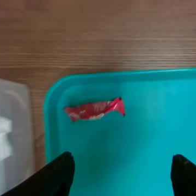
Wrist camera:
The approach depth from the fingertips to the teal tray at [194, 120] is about 0.147 m.
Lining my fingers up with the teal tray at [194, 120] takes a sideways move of 0.104 m right.
